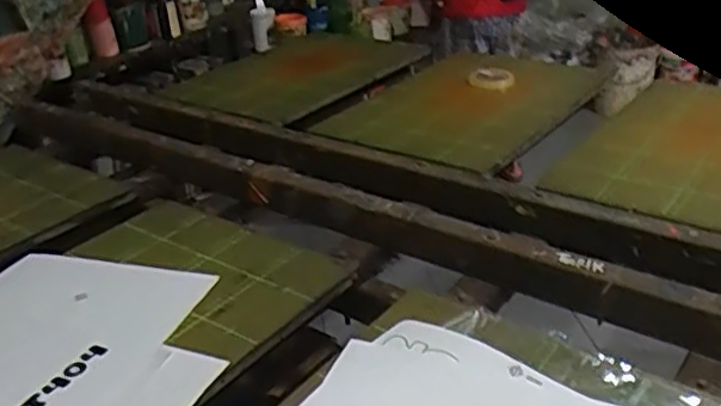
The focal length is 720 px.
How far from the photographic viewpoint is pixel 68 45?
220.1cm

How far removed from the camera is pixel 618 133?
127.5 cm

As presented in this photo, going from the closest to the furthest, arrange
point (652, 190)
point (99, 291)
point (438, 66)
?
point (99, 291) < point (652, 190) < point (438, 66)

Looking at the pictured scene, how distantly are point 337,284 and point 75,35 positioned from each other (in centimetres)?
164.9

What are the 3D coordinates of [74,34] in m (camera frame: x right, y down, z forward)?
(-0.879, -0.519, 2.224)

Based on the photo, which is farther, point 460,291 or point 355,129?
point 355,129

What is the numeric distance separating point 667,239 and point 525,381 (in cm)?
29.9

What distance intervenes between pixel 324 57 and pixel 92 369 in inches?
42.06

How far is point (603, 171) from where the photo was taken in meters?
1.145

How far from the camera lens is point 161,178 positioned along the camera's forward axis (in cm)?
122.7

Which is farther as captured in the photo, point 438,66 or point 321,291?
point 438,66

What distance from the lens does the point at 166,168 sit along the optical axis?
1230 mm

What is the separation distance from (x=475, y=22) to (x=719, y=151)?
1321 millimetres

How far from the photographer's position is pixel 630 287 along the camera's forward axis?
82.0cm

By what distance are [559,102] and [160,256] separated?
0.835m

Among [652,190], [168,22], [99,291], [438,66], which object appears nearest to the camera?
[99,291]

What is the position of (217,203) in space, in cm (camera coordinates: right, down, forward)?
(-23.3, 0.1, 118.3)

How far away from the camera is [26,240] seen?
1.086 meters

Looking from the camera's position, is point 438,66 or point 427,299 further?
point 438,66

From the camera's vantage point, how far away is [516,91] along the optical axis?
1.489 m

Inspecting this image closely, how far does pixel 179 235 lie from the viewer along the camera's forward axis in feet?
3.506

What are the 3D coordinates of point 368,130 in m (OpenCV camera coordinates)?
(0.014, -0.128, 1.281)
